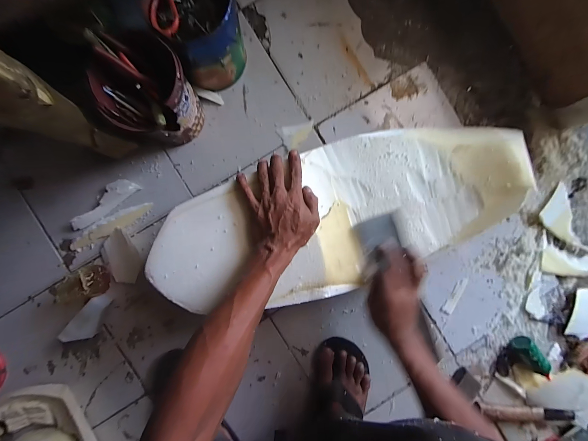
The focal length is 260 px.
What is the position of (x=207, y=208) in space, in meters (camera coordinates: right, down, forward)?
(-0.142, -0.019, 0.431)

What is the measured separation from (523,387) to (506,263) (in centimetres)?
27.1

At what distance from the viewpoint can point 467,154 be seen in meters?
0.45

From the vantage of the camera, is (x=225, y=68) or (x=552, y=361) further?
(x=552, y=361)

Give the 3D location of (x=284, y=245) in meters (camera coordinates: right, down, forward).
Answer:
(-0.014, 0.038, 0.392)

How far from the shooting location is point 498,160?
43.6 centimetres

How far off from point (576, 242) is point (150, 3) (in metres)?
0.98

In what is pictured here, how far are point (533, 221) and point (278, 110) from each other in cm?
62.7

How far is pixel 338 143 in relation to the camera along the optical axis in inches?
18.49

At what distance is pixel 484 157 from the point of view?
442mm

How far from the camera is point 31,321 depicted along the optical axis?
521 millimetres

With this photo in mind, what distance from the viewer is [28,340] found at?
1.710ft

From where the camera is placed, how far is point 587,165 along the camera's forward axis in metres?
0.60

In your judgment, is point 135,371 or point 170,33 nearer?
point 170,33

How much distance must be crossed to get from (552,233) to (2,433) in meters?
1.21

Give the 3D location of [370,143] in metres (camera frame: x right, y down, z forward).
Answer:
(0.137, -0.137, 0.468)

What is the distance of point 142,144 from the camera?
51.9cm

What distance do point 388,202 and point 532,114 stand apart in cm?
44.4

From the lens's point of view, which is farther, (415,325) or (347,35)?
(347,35)

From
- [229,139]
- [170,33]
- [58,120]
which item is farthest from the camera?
[229,139]

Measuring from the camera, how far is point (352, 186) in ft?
1.53

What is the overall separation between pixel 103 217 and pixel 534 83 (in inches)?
38.14

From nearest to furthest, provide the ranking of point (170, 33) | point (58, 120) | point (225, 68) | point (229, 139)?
point (58, 120)
point (170, 33)
point (225, 68)
point (229, 139)
